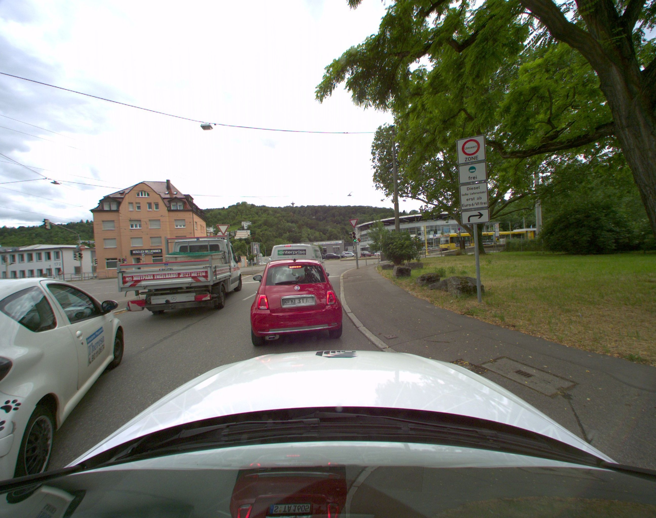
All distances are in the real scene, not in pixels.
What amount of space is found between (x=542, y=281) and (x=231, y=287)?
34.3 feet

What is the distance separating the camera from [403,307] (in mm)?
6296

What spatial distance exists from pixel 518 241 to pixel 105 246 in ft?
210

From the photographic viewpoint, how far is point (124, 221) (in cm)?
4377

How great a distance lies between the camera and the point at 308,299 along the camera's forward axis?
4211 mm

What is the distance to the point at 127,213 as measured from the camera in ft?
144

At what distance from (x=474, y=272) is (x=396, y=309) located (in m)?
7.37

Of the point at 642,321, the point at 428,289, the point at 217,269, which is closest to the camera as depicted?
the point at 642,321

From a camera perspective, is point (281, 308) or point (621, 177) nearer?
point (281, 308)

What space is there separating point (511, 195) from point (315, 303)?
29.8 m

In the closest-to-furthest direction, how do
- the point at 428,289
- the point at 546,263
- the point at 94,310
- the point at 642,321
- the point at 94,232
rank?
the point at 94,310 < the point at 642,321 < the point at 428,289 < the point at 546,263 < the point at 94,232

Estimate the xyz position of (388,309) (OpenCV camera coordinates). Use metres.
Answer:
(1.40, 1.29, 6.18)

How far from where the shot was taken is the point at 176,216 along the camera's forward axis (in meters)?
46.4

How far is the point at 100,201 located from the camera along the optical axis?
43.1 metres

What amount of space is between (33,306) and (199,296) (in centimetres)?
463

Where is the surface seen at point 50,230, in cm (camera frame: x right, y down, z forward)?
(-2684, -260, 2335)

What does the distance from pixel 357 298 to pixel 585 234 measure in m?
20.9

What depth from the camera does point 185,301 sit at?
6653 millimetres

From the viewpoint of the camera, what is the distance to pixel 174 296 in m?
6.49

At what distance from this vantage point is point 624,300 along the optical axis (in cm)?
495

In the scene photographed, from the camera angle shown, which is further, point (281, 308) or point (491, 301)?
point (491, 301)

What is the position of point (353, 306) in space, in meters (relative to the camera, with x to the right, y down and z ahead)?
(0.57, 1.34, 6.79)

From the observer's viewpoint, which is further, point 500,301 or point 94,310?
point 500,301
